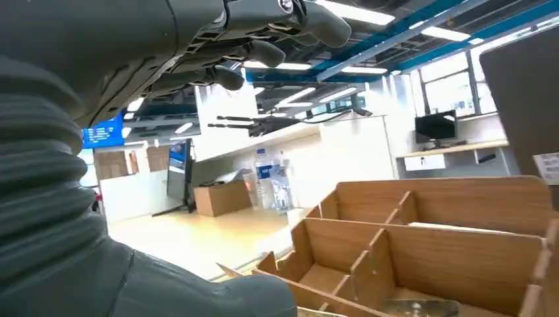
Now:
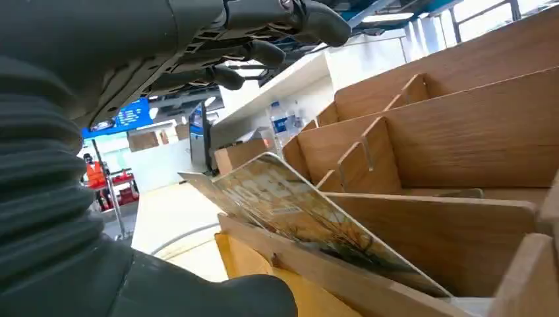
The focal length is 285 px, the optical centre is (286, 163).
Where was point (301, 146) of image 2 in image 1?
[307, 229]
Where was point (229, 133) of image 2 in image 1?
[209, 167]
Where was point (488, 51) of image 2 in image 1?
[464, 190]
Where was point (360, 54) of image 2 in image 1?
[350, 128]
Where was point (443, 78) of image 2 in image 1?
[430, 199]
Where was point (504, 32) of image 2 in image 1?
[475, 181]
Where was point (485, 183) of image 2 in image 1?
[463, 299]
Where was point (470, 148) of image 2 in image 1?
[451, 270]
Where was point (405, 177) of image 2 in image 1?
[398, 278]
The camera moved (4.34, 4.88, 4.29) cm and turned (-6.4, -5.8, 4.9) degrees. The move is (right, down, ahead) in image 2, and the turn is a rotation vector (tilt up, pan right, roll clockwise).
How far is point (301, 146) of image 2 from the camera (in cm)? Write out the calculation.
Same point in image 1: (307, 229)
Lens distortion: small
Corrected for the turn = (307, 229) rotated by (6.4, 5.8, -4.9) degrees = (340, 194)
Shift in y = 194 - 146 = 48 px
Pixels from centre = 194 - 163 = 31 px
Depth = (focal length · move down - pixels from centre · move ahead) / shift = (285 · 4.88 - 31 · 4.29) / 48 = (1390.8 - 132.99) / 48 = 1257.81 / 48 = 26.2 cm
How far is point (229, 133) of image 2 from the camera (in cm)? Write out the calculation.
Same point in image 1: (209, 167)
Lens distortion: small
Corrected for the turn = (209, 167) rotated by (6.4, 5.8, -4.9) degrees = (238, 141)
Shift in x = 238 - 229 = 9 px, too small to triangulate
Depth ≈ 151.6 cm
